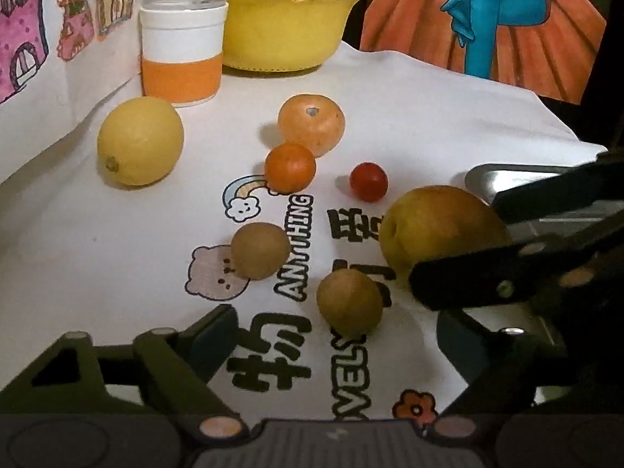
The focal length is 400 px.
<question>How far should the jaws open to grab the small brown fruit? Tell me briefly.</question>
<answer>Looks like 3.0 centimetres.</answer>
<question>Find the distance between the small brown fruit and the camera. Tell me briefly.</question>
<answer>Estimated at 15.9 centimetres.</answer>
